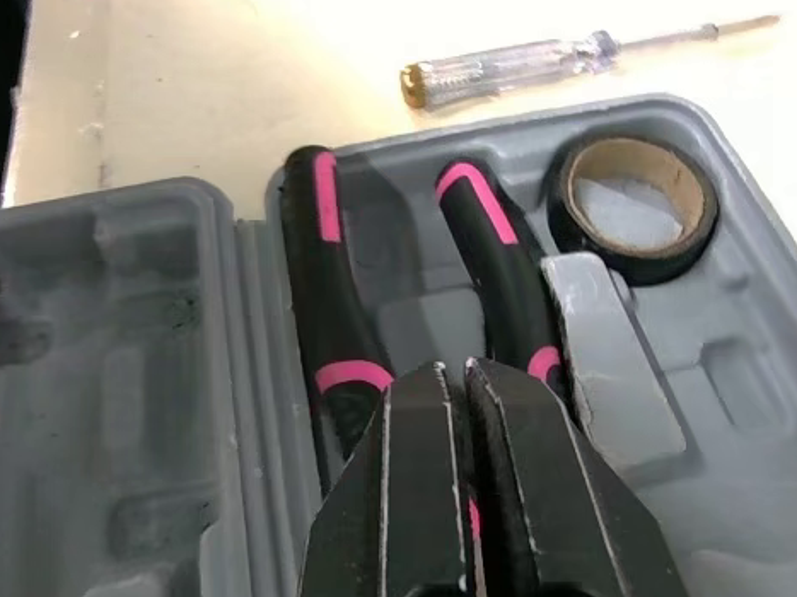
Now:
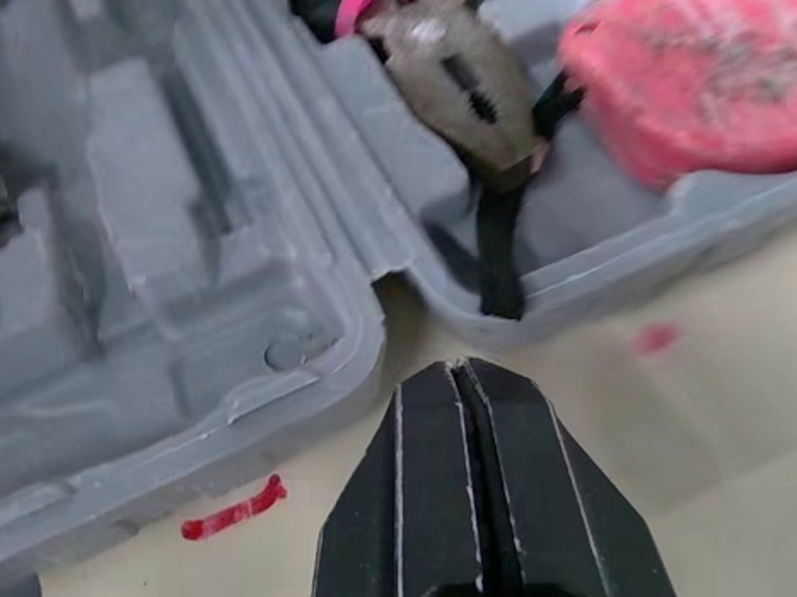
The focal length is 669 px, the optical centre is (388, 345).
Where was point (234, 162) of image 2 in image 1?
out of view
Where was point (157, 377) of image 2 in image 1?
out of view
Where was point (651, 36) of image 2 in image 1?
out of view
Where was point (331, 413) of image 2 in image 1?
out of view
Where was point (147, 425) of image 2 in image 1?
out of view
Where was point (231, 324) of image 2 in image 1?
out of view
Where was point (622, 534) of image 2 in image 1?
on the gripper
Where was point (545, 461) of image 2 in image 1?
on the gripper
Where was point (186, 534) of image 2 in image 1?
out of view
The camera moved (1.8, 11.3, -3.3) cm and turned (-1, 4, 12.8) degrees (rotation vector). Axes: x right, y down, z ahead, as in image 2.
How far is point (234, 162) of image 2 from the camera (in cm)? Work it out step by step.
Same point in image 1: out of view, so can't triangulate
Depth ≈ 13.1 cm
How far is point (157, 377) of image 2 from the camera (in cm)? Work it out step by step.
Same point in image 1: out of view, so can't triangulate
Depth ≈ 11.6 cm
